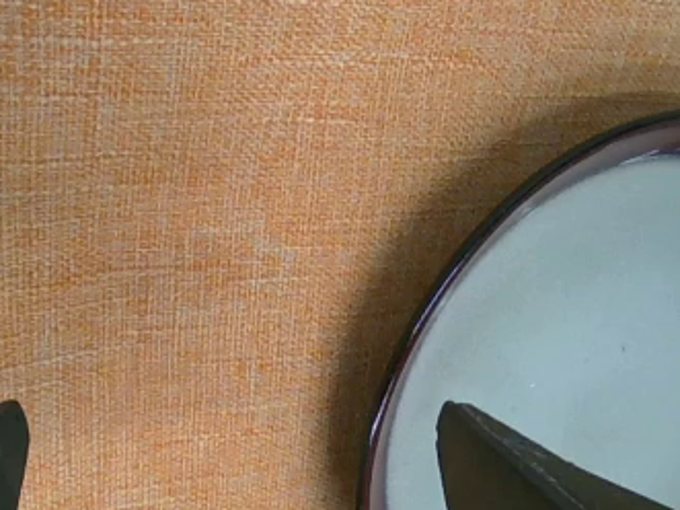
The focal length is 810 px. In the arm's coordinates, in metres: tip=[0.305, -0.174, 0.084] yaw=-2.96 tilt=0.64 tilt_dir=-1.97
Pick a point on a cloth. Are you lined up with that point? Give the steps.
Cloth: at (194, 87)
Going straight down, the gripper lands at: (137, 316)
Offset right in the image ≈ 0.014 m
Offset up in the image ≈ 0.054 m
Image right, in the arm's axes = (cos(yaw), sin(yaw)) = (cos(-2.96), sin(-2.96)) = (-0.984, -0.181)
Image up, in the arm's axes = (-sin(yaw), cos(yaw)) = (0.181, -0.984)
Move = offset right × image right + offset up × image up = 0.014 × (-0.984, -0.181) + 0.054 × (0.181, -0.984) = (-0.004, -0.056) m
Goal = tip + move = (0.305, -0.174) + (-0.004, -0.056) = (0.301, -0.230) m
Length of the move = √((-0.004)² + (-0.056)²) = 0.056 m
Lined up (within 0.02 m)? 0.056 ≥ 0.02, so no
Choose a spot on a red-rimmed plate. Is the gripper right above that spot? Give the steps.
Red-rimmed plate: at (650, 309)
Going straight down, the gripper lands at: (137, 316)
Offset right in the image ≈ 0.172 m
Offset up in the image ≈ -0.019 m
Image right, in the arm's axes = (cos(yaw), sin(yaw)) = (cos(-2.96), sin(-2.96)) = (-0.984, -0.181)
Image up, in the arm's axes = (-sin(yaw), cos(yaw)) = (0.181, -0.984)
Move = offset right × image right + offset up × image up = 0.172 × (-0.984, -0.181) + (-0.019) × (0.181, -0.984) = (-0.173, -0.012) m
Goal = tip + move = (0.305, -0.174) + (-0.173, -0.012) = (0.132, -0.186) m
Length of the move = √((-0.173)² + (-0.012)²) = 0.173 m
Lined up (within 0.02 m)? 0.173 ≥ 0.02, so no
